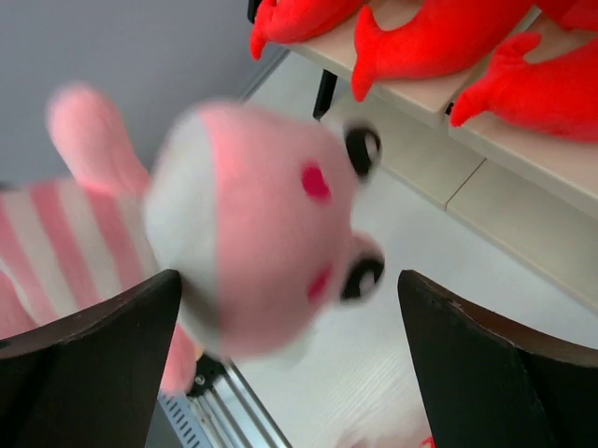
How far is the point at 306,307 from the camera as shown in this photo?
157 mm

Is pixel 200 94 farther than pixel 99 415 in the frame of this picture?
Yes

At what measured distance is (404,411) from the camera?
0.428 meters

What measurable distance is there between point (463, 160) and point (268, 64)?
41.5cm

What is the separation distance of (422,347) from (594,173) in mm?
184

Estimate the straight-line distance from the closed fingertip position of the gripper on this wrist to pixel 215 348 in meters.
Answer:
0.045

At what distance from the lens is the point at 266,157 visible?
0.440 feet

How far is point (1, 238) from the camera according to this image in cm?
13.2

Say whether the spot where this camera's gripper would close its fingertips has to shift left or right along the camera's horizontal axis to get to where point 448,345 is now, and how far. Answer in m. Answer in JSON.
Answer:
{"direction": "right", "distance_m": 0.045}

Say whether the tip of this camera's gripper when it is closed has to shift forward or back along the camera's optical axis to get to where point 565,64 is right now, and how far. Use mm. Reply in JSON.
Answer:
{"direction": "forward", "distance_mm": 51}

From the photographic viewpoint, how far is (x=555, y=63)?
0.666ft

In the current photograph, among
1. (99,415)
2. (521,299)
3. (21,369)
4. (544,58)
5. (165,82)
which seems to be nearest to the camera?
(21,369)

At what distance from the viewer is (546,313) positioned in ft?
1.314

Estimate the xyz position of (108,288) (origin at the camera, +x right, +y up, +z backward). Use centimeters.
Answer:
(-7.7, -2.5, -14.8)

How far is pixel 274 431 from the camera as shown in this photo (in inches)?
18.89

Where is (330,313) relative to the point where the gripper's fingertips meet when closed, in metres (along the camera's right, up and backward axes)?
(0.046, -0.096, -0.346)

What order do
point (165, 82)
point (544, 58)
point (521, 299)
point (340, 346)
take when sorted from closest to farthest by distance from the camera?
point (544, 58), point (521, 299), point (340, 346), point (165, 82)

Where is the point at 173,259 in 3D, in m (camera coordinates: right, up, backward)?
(-0.049, -0.013, -0.143)

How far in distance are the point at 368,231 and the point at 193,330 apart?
38.0 centimetres

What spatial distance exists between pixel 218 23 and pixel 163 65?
0.390 feet

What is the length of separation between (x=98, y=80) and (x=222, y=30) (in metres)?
0.224

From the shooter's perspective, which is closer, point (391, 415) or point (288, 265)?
point (288, 265)

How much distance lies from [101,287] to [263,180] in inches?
3.16

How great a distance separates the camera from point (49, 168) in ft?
1.949

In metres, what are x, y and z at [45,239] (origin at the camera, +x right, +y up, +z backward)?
(-0.097, -0.005, -0.138)

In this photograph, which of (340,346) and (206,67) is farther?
(206,67)

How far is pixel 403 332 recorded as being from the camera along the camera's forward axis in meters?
0.453
